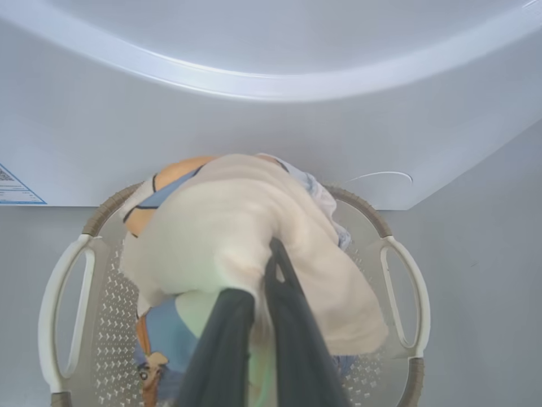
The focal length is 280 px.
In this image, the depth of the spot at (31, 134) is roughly 22.6 centimetres.
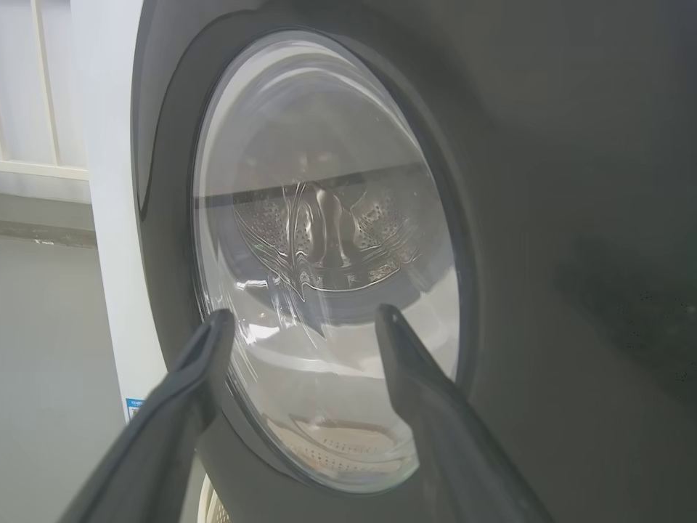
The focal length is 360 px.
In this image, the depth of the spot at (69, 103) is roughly 97.7 centimetres.
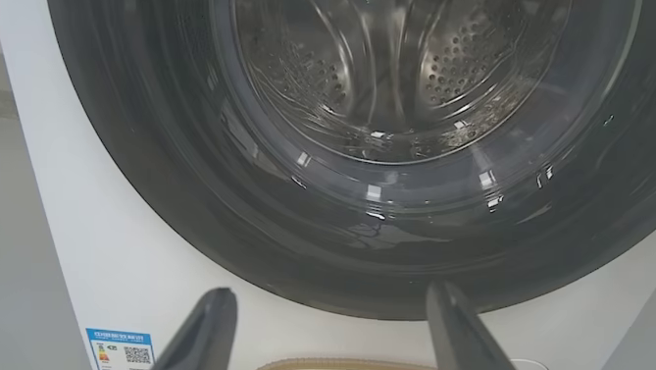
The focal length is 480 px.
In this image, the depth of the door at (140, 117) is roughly 33.9 centimetres.
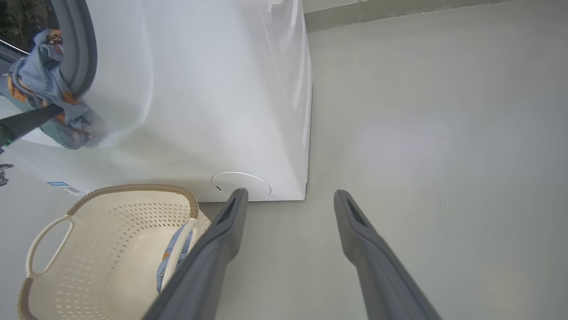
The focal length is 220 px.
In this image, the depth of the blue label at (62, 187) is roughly 48.0 centimetres.
